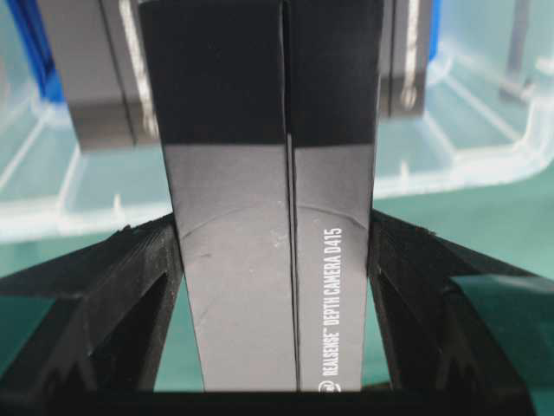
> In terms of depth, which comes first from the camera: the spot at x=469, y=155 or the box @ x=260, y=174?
The box @ x=260, y=174
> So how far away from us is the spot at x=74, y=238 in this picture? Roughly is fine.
48 centimetres
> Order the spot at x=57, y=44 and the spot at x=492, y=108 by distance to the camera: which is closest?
The spot at x=57, y=44
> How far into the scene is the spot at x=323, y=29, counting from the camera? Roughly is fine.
13 centimetres
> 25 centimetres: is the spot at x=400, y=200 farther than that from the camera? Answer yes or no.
Yes
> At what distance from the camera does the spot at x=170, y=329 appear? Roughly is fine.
54 centimetres
